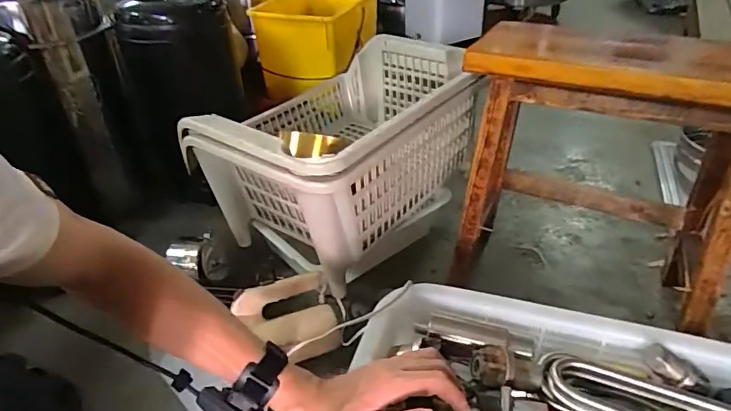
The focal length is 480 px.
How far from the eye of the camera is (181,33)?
2.913ft

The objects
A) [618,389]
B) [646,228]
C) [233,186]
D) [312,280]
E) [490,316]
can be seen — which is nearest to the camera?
[618,389]

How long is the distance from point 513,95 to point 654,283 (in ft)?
1.614

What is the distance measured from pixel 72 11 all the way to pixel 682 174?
1.351m

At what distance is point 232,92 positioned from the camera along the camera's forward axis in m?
0.964

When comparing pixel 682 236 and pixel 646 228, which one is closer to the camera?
pixel 682 236

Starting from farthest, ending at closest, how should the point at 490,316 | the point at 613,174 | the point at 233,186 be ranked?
the point at 613,174
the point at 233,186
the point at 490,316

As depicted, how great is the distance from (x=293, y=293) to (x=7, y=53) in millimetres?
581

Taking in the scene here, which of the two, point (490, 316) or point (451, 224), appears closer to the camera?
point (490, 316)

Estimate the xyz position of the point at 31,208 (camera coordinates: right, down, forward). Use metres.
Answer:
(-0.234, 0.002, 0.340)

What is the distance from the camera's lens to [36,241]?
0.345 metres

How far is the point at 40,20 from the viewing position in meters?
0.867

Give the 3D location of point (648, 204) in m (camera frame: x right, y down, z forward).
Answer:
(0.473, -0.002, 0.809)

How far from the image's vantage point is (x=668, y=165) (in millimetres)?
1202

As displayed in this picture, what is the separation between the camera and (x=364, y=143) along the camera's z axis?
2.176 ft

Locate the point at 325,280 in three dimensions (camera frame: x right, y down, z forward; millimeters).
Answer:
(-65, 122, 790)

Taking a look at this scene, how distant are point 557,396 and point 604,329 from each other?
105 mm

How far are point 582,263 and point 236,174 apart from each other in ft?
2.209

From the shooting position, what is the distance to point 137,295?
43.2 centimetres

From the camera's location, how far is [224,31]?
99.4cm

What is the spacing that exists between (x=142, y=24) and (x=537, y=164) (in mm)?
954

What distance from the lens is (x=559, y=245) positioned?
97.8cm

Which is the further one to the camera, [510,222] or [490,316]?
[510,222]
